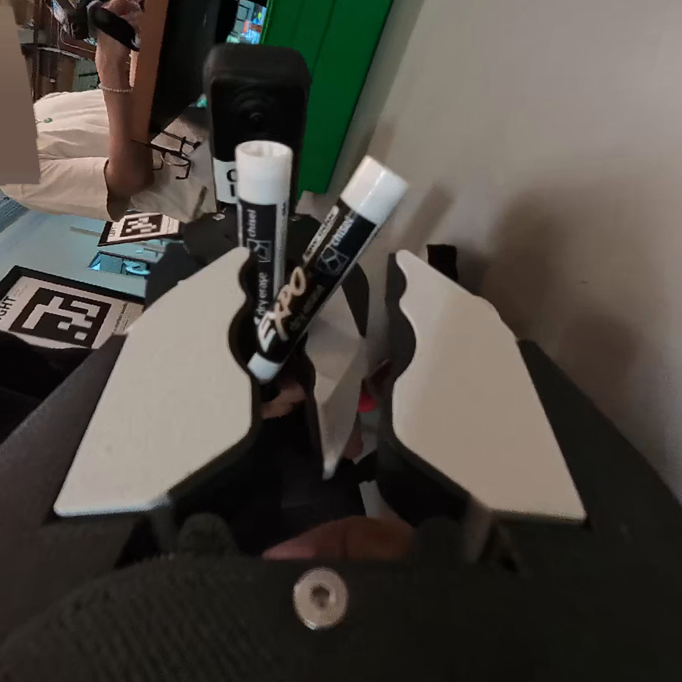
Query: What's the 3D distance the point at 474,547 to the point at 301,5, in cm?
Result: The distance is about 43.0 cm.
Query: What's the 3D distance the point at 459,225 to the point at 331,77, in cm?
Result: The distance is about 27.6 cm.
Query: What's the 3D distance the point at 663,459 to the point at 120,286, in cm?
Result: The distance is about 527.1 cm.
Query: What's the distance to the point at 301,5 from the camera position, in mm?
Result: Depth: 355 mm.
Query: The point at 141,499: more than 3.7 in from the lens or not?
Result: no
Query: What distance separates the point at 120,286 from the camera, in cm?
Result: Looks like 475.3 cm.
